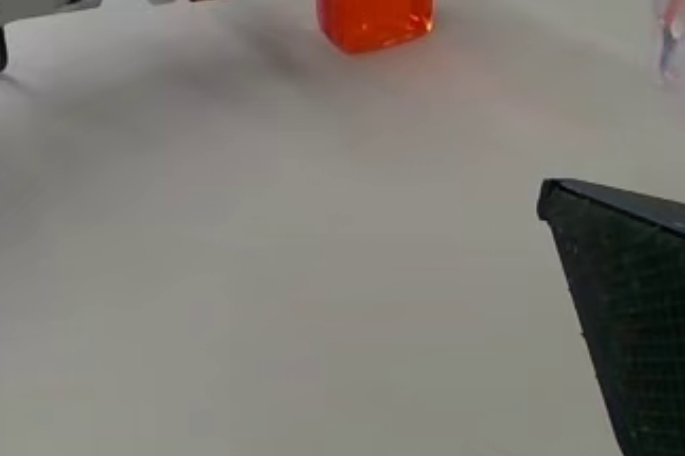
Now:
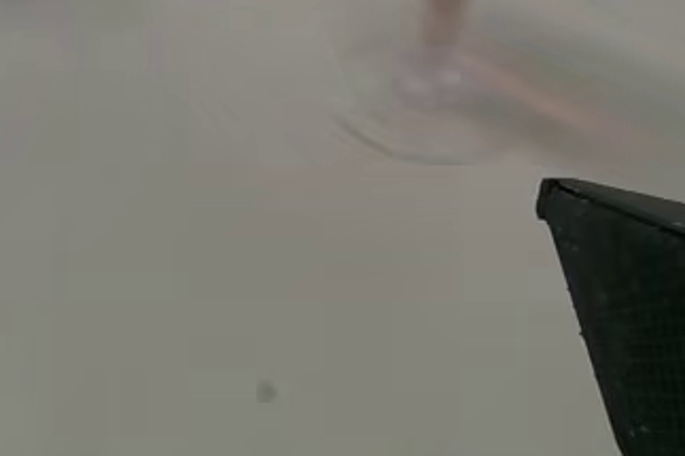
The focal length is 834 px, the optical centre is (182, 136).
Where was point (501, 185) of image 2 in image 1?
out of view
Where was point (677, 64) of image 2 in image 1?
out of view
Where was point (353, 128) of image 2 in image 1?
hidden
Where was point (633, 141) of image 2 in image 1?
out of view
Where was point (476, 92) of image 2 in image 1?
out of view
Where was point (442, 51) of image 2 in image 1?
out of view
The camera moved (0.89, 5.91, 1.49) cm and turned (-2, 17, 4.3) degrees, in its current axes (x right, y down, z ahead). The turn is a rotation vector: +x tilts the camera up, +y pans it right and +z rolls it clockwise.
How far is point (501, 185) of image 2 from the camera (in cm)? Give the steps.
In image 1: out of view, so can't triangulate
Depth by eye: about 25.0 cm
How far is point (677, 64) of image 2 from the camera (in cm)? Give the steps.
In image 1: out of view, so can't triangulate
Depth by eye: about 29.2 cm
